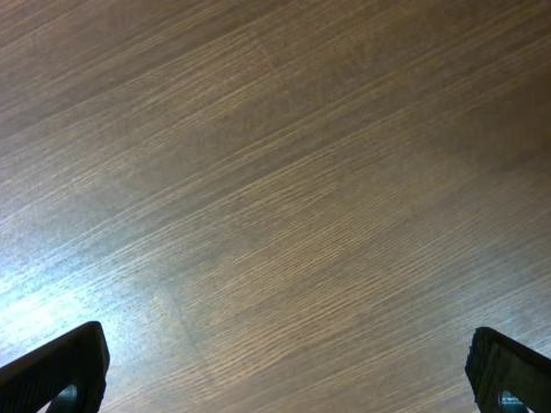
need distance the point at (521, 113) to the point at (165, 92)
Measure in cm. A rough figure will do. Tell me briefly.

The straight-line distance between the point at (521, 113) and the point at (165, 92) is 29 cm.

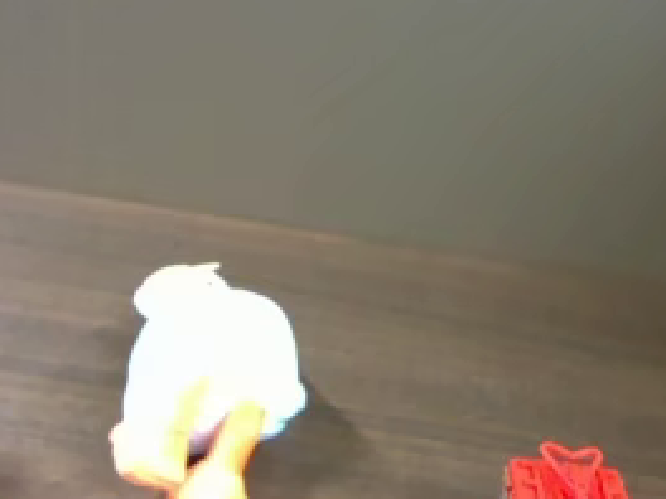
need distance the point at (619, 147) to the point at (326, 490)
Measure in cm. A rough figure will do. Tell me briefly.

The straight-line distance between the point at (619, 147) and the point at (326, 490) is 35 cm.

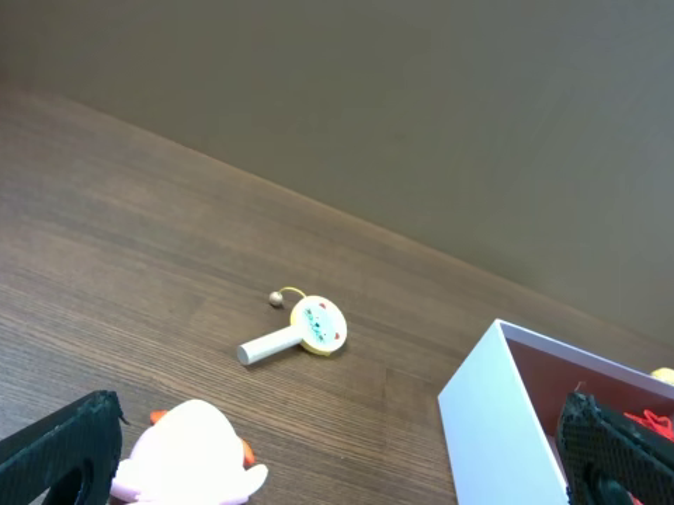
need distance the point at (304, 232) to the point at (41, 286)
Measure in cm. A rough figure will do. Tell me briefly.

The straight-line distance between the point at (304, 232) and the point at (41, 286) is 28 cm.

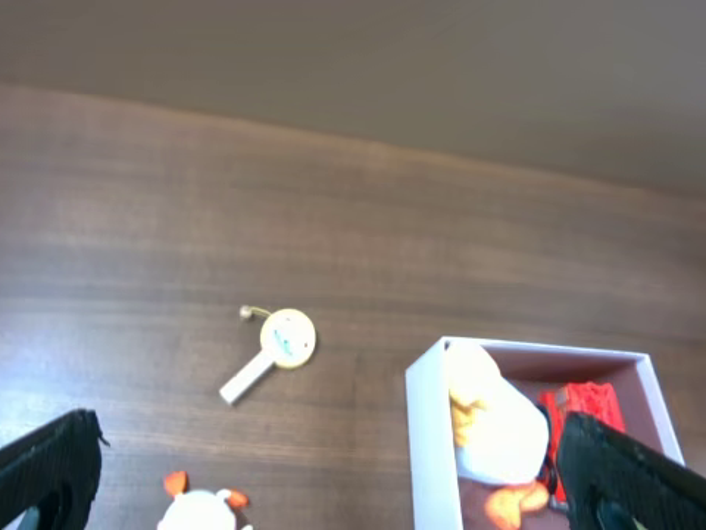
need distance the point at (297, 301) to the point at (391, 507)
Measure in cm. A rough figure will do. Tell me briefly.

The straight-line distance between the point at (297, 301) and the point at (391, 507) is 20 cm.

